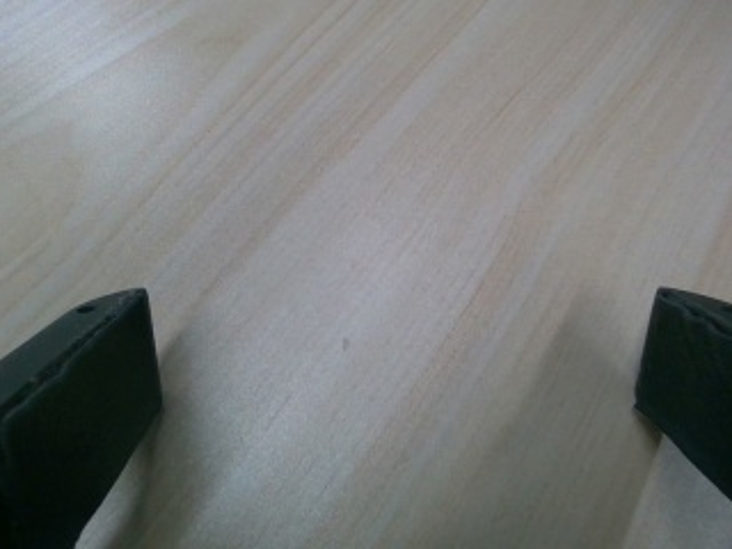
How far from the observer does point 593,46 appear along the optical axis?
5.70 inches

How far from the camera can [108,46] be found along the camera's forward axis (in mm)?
140

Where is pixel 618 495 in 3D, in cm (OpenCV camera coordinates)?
(4.6, 4.0, 9.1)

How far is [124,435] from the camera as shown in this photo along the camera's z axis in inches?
2.95

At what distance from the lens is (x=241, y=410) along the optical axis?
0.314 feet

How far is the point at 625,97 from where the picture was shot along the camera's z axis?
0.446 ft

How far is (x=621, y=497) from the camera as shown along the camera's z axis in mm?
91

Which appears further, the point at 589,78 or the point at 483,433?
the point at 589,78

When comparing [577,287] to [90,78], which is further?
[90,78]

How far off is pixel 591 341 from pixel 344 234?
0.189 feet

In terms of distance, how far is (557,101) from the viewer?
135 mm

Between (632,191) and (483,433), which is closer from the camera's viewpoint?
(483,433)

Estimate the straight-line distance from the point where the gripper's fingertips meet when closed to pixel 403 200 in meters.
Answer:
0.03

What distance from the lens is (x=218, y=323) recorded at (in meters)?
0.10

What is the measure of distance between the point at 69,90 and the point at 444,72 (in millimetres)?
103

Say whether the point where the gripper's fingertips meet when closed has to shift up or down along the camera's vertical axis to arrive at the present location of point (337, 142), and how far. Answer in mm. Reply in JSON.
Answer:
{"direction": "up", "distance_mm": 41}

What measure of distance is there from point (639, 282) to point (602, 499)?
0.155ft

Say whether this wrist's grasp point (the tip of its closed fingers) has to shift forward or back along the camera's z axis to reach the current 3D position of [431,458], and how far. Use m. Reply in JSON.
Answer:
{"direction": "back", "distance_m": 0.021}

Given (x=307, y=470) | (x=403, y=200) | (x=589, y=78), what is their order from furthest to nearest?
(x=589, y=78), (x=403, y=200), (x=307, y=470)

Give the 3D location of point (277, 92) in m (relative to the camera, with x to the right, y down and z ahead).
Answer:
(-0.024, -0.049, 0.133)

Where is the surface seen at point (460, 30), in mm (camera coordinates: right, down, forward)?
(28, -71, 146)

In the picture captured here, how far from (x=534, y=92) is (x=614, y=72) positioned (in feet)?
0.08

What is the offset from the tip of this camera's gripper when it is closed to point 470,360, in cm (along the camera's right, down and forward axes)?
(1.6, 1.0, -1.2)

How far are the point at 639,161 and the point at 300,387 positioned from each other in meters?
0.10

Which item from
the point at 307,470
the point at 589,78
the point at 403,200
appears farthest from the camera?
the point at 589,78

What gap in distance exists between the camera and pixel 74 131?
125mm

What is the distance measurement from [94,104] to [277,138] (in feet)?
0.17
